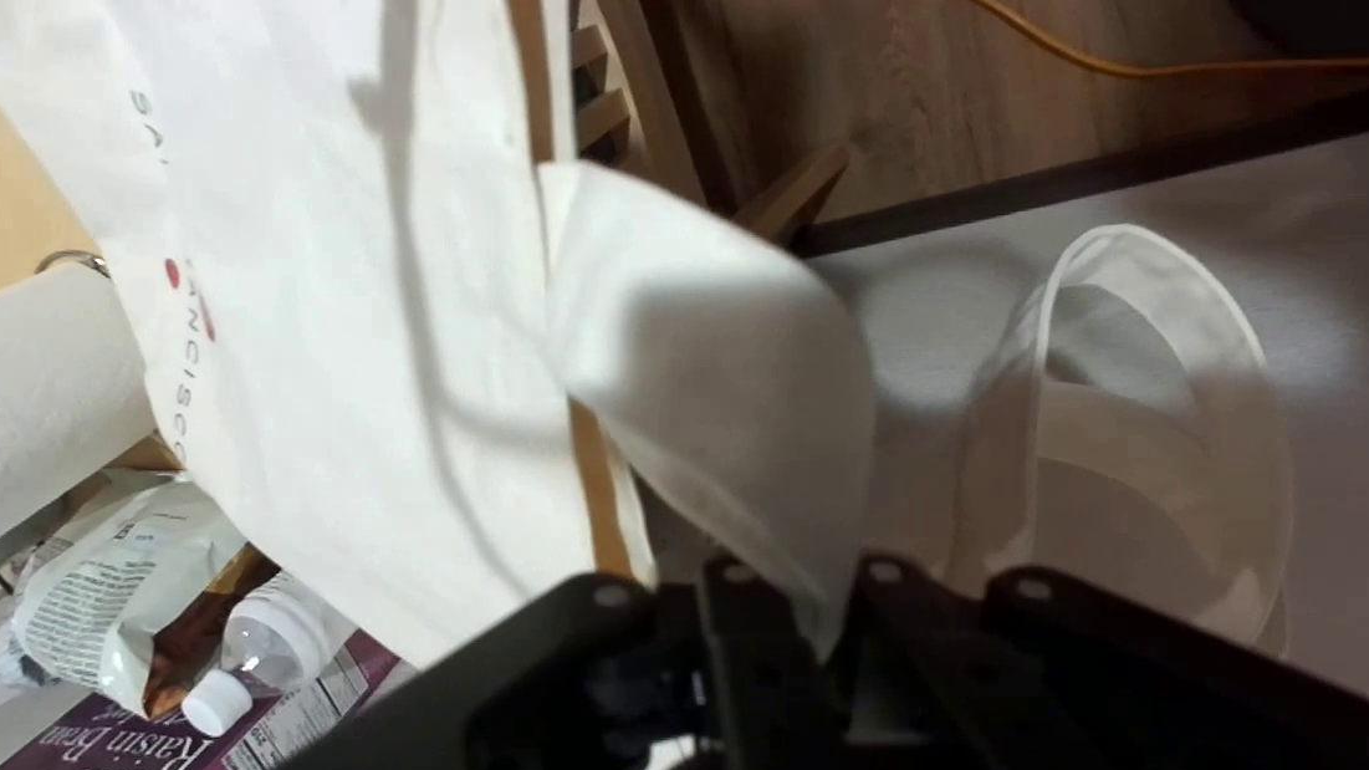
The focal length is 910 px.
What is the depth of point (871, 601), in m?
0.120
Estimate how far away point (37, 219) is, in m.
0.666
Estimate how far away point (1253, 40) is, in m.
0.960
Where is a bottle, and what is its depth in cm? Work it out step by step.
Pixel: (289, 630)
Opposite edges: (224, 637), (293, 689)
Apparent span = √((293 - 224)² + (689 - 637)²) = 86 px
Actual span ≈ 5.2 cm
Depth = focal length · actual span / apparent span = 910 · 5.2 / 86 = 55.0 cm
